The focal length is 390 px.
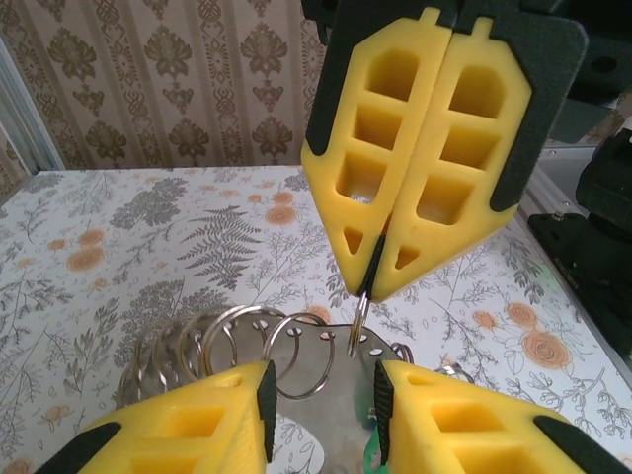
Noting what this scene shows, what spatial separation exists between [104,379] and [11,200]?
0.384 metres

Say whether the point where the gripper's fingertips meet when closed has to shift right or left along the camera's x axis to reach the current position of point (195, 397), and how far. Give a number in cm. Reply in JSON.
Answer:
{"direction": "left", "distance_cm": 2.5}

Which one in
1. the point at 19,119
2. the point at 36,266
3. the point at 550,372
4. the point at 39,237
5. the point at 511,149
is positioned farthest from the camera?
the point at 19,119

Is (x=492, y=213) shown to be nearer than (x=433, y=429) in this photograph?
No

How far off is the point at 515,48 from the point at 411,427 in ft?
0.250

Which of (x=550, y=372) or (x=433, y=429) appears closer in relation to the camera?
(x=433, y=429)

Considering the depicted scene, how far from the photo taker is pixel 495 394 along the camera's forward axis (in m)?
0.071

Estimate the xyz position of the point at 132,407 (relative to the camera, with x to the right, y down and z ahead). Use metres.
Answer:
(-0.034, 0.031, 0.069)

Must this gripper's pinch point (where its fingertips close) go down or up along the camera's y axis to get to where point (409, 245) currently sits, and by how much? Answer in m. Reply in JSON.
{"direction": "up", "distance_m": 0.033}

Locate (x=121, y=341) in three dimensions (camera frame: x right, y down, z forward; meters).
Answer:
(-0.186, 0.098, 0.360)

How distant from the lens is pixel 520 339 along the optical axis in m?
0.355

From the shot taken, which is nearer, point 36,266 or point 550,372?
point 550,372

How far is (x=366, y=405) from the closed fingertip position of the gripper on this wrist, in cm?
24.2

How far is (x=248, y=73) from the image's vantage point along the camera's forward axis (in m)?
0.580

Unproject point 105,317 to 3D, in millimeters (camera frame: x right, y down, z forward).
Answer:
(-215, 80, 383)

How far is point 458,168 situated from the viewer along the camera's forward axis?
8.4cm

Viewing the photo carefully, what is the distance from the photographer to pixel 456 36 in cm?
8.2

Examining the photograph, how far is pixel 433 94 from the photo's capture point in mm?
84

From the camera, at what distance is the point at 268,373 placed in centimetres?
8.3

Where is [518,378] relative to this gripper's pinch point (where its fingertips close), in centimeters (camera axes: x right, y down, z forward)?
(16.8, 8.6, 23.0)

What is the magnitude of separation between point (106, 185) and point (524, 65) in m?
0.620

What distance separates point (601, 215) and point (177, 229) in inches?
18.34

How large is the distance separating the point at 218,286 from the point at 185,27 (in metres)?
0.382

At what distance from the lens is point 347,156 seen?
0.091 m

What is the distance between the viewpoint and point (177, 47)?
557 millimetres

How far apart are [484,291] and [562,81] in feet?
1.171

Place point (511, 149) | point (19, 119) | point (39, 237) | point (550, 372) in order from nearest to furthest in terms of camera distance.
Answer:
point (511, 149) → point (550, 372) → point (39, 237) → point (19, 119)
